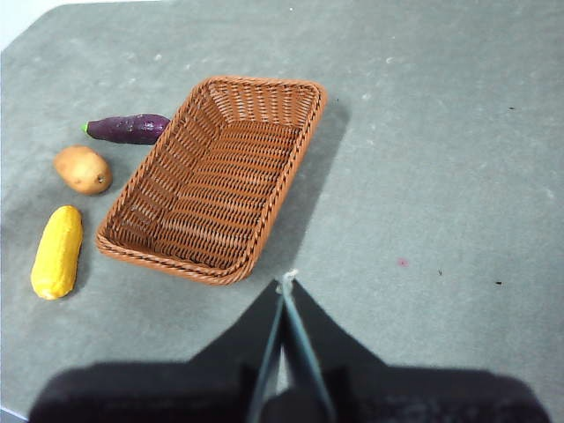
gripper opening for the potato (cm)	5.6
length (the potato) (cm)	7.9
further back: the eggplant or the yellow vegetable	eggplant
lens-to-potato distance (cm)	52.2
